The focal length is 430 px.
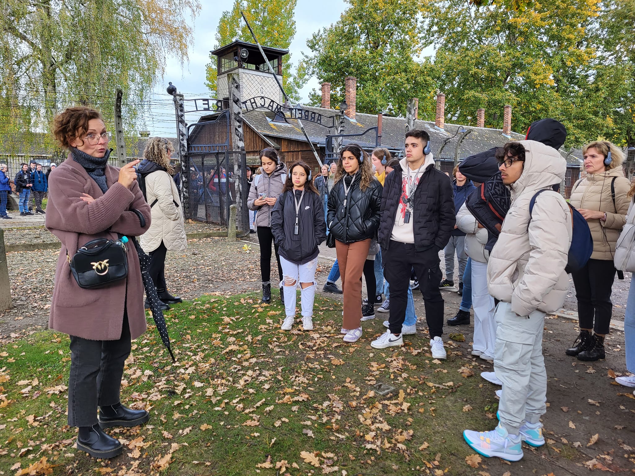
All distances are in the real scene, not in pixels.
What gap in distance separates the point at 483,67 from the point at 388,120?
35.7 feet

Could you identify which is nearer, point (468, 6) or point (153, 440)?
point (153, 440)

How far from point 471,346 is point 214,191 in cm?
1224

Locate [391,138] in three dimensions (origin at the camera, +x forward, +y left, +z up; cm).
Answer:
(2916, -506, 675)

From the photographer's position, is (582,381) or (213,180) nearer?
(582,381)

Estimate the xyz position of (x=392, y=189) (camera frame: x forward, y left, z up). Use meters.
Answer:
(4.56, -0.80, 0.51)

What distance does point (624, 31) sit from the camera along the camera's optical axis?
34656 millimetres

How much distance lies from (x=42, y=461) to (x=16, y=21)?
14.4 meters

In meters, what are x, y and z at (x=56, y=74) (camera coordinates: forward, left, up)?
(13.25, 8.09, 5.07)

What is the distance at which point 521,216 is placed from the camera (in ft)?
9.36

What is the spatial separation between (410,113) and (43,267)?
389 inches

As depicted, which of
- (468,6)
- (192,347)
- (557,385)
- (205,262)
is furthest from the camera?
(468,6)

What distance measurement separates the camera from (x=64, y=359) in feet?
14.9

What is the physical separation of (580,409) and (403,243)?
2.09m

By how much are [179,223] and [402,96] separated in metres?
33.3

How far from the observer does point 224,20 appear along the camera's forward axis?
34469 mm

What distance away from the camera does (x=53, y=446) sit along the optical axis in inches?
122

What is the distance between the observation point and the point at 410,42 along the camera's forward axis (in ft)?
119

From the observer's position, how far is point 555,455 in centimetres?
297

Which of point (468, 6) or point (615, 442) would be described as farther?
point (468, 6)

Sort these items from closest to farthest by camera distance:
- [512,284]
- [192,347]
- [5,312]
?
[512,284], [192,347], [5,312]

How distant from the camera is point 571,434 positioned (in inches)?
127

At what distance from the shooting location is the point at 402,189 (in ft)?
15.0
